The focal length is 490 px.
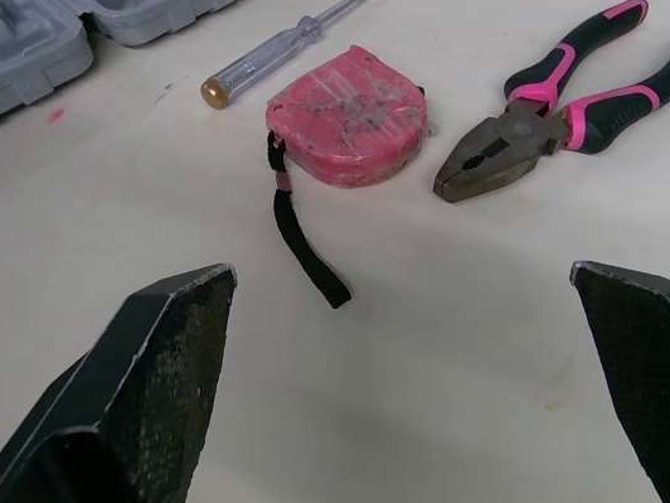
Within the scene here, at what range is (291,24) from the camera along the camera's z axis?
266 mm

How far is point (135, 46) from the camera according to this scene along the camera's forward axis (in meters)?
0.255

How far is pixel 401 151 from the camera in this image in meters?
0.192

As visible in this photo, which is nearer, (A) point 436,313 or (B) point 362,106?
(A) point 436,313

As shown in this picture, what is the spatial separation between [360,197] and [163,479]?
0.143 metres

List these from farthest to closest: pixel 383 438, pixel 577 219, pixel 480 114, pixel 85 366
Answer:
pixel 480 114 → pixel 577 219 → pixel 383 438 → pixel 85 366

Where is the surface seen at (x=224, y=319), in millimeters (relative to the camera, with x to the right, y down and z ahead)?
(-21, 13, 97)

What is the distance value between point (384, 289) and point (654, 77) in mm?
149

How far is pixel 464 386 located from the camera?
0.473 feet

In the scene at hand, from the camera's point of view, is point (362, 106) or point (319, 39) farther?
point (319, 39)

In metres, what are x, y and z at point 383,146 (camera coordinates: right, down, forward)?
(0.019, -0.040, 0.190)

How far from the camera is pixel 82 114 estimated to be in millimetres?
231

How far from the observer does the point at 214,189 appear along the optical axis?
20.2cm

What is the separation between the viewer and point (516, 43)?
24.5 centimetres

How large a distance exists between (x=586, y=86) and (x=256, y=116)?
6.02 inches

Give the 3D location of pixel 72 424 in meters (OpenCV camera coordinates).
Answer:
(-0.029, 0.019, 0.056)

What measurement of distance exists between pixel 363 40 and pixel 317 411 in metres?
0.192

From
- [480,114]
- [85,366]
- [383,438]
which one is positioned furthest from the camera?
[480,114]

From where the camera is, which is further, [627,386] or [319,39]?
[319,39]

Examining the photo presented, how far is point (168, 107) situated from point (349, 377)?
0.156 metres

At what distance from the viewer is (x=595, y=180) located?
18.9 cm

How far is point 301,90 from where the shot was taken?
8.07 inches

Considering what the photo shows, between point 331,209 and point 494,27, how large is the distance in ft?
0.478
